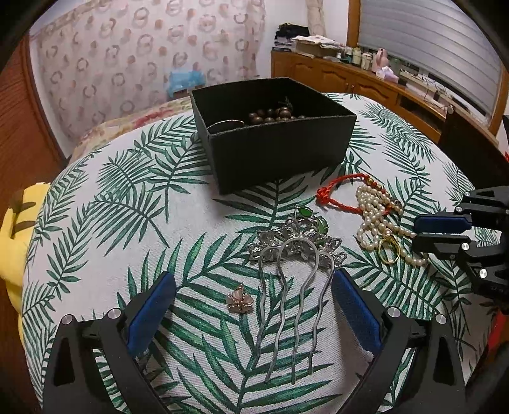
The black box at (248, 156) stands six centimetres high.
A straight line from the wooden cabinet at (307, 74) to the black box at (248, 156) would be one hundred eighty-two centimetres long.
